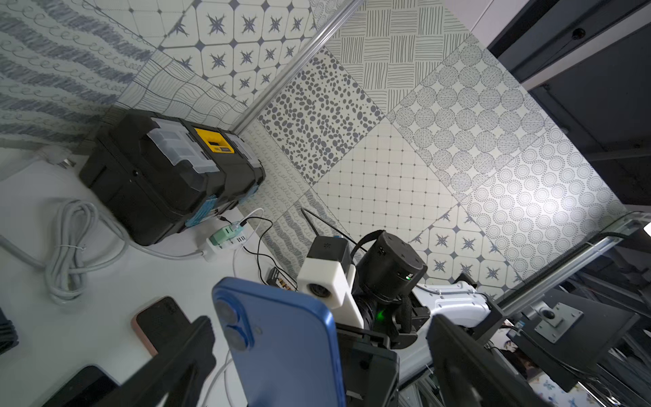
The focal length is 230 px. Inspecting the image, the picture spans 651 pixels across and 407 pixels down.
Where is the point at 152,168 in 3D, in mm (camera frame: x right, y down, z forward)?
(-290, -47, 391)

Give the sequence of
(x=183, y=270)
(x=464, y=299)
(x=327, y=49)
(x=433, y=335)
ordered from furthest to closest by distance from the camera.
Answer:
(x=327, y=49)
(x=183, y=270)
(x=464, y=299)
(x=433, y=335)

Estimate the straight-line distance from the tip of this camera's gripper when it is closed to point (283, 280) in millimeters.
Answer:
657

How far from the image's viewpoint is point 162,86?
1.650 ft

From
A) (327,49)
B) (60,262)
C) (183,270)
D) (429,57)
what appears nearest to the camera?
(60,262)

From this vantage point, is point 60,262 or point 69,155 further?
point 69,155

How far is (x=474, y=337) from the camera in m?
0.392

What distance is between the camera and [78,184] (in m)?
0.411

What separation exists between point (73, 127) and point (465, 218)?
983mm

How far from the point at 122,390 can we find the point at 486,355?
107 millimetres

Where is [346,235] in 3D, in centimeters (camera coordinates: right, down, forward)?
(8.6, 11.9, 77.8)

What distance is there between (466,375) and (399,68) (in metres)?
0.802

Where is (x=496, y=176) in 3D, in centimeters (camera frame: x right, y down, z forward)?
(52.9, -6.2, 68.6)

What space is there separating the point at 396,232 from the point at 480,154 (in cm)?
33.3

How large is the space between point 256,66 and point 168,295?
0.589 meters

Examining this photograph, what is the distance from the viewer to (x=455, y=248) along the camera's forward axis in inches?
28.40

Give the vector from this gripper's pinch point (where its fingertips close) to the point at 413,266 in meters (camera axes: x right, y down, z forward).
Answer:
(0.108, 0.024, 0.173)

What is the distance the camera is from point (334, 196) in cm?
77.8

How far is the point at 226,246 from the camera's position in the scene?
57.5cm

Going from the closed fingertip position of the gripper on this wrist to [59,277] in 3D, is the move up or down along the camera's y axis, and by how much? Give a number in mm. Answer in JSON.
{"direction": "down", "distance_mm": 44}

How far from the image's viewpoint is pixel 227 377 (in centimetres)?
39.6

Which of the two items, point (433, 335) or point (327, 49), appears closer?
point (433, 335)

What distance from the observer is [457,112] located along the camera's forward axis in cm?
69.3

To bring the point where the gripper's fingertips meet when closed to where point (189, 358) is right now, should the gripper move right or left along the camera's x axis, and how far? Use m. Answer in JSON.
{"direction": "left", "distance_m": 0.046}

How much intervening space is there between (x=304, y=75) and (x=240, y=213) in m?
0.501

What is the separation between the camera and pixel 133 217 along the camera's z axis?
41.0 cm

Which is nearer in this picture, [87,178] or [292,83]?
[87,178]
